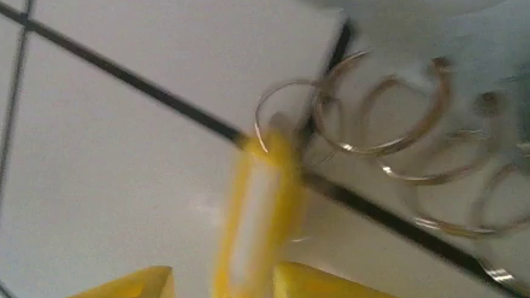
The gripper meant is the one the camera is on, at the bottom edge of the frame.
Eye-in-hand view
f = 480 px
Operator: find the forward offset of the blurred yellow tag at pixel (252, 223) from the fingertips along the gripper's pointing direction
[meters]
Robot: 0.021m
